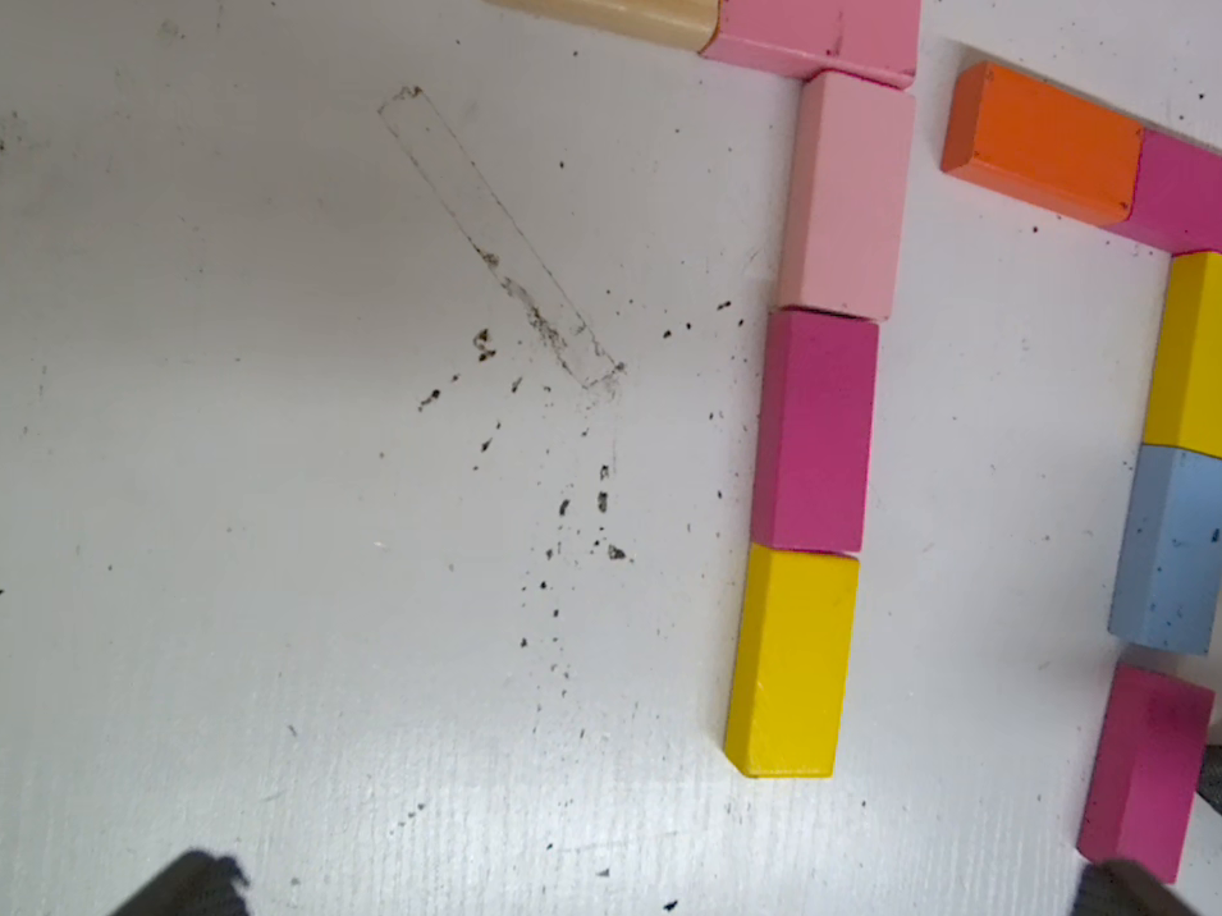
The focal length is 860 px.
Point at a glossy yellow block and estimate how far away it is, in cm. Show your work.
Position in the image: (799, 590)
Edge pixels: (736, 658), (846, 673)
Span in the image = sqrt((846 - 736)^2 + (673 - 658)^2) = 111 px
True span ≈ 3.1 cm
Distance = focal length * true span / span in the image = 860 * 3.1 / 111 = 24.0 cm
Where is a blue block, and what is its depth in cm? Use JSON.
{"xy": [1174, 548], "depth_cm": 27.4}
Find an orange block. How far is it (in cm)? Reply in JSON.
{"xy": [1046, 147], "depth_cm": 25.4}
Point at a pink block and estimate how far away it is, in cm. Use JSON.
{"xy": [815, 9], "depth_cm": 23.1}
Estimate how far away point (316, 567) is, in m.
0.209
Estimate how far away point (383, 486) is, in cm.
21.3
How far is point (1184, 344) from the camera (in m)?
0.277
